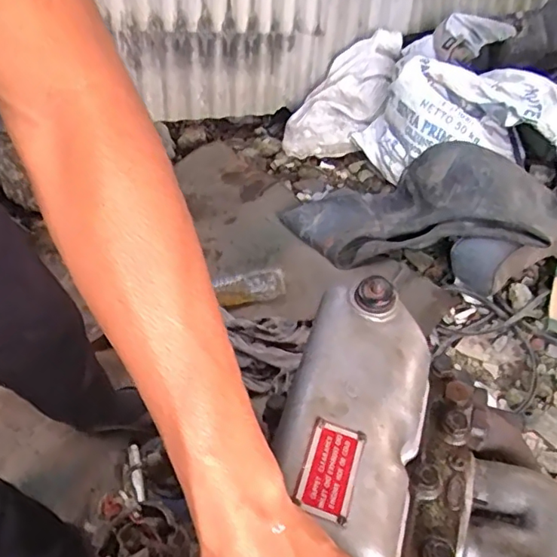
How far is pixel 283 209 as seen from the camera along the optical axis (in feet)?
5.202

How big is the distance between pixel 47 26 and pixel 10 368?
606mm

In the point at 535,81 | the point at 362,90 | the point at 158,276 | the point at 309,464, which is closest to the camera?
the point at 158,276

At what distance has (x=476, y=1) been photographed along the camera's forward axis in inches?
73.37

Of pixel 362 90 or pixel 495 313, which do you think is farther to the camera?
pixel 362 90

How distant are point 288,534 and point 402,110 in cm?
138.0

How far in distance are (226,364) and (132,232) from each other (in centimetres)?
8.7

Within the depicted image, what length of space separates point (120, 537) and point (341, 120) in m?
1.533

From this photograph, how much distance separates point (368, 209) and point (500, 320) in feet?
1.547

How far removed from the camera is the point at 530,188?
138.5 cm

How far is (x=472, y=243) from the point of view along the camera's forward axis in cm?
134.5

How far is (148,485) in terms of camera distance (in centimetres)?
59.6

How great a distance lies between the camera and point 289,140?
1818 millimetres

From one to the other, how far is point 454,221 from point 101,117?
1.192 metres

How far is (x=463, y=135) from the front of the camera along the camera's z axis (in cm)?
144.5

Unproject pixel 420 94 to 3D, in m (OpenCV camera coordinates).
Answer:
(0.377, -0.485, 1.469)

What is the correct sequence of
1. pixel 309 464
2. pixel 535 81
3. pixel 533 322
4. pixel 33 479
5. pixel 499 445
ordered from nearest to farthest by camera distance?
1. pixel 309 464
2. pixel 499 445
3. pixel 33 479
4. pixel 533 322
5. pixel 535 81

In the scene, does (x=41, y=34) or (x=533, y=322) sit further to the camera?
(x=533, y=322)

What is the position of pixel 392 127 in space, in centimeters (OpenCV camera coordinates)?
(32.3, -42.6, 157.0)

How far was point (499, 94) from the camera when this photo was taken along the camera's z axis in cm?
147.3

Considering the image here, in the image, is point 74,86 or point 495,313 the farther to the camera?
point 495,313

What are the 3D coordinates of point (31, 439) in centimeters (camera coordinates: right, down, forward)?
(-49.5, 32.2, 108.1)

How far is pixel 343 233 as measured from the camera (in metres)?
1.455
